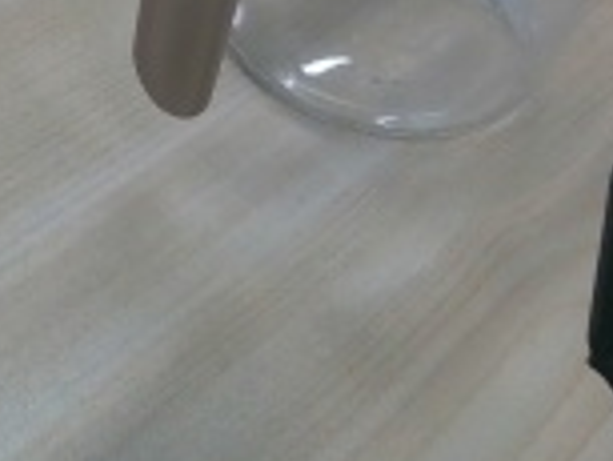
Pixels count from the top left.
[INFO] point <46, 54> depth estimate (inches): 6.9
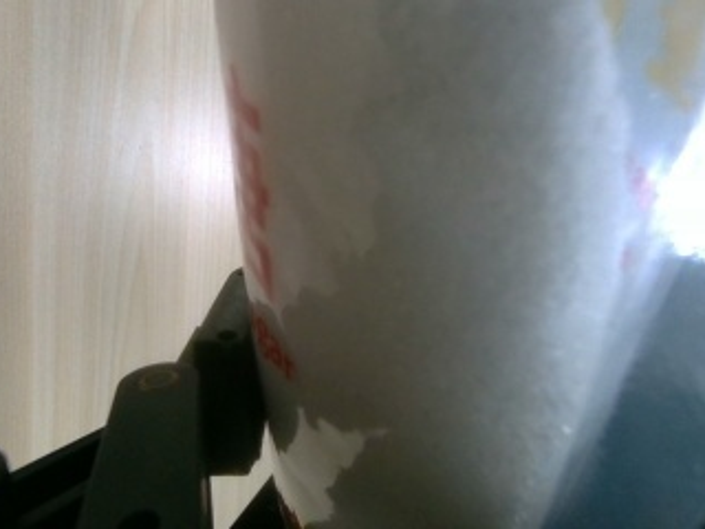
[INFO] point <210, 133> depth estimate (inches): 11.1
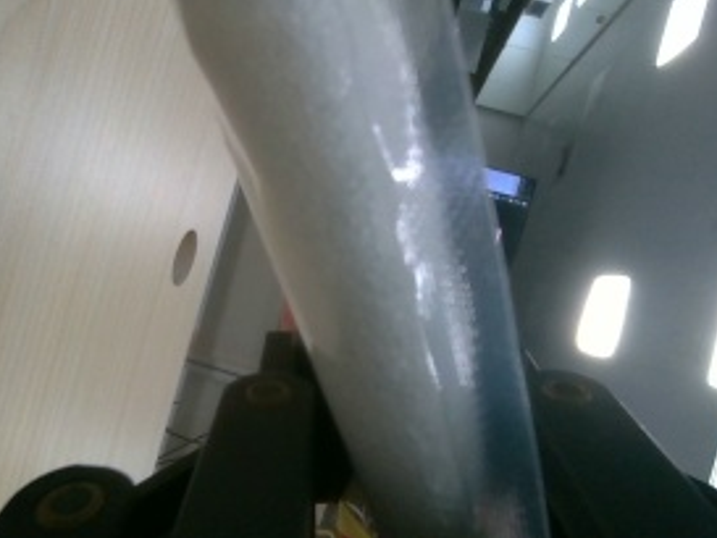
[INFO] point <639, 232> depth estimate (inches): 125.6
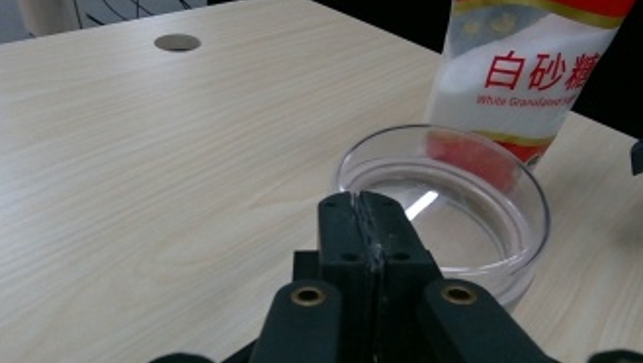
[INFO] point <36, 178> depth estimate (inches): 11.1
